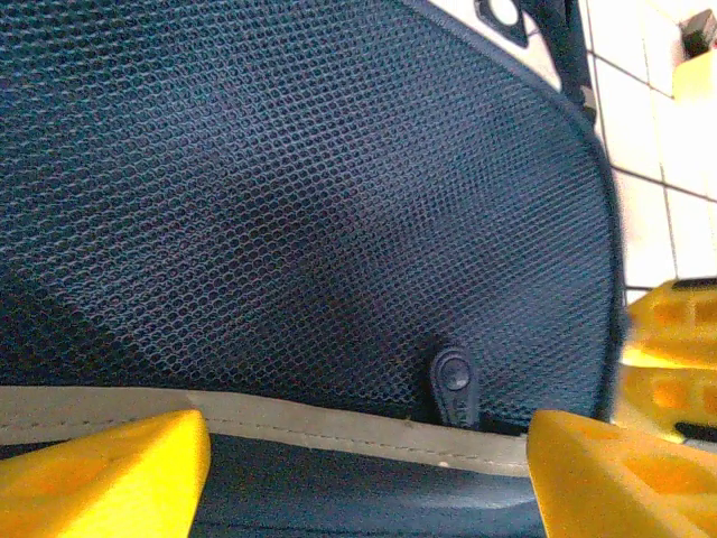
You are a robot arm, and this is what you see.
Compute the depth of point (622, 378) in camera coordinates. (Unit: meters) 0.162 m
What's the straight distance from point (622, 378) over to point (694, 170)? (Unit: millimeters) 417 mm
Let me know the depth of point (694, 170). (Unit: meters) 0.459 m
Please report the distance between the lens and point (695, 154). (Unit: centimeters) 46.8 cm
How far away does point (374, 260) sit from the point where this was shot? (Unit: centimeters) 11.5 cm
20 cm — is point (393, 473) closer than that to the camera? Yep
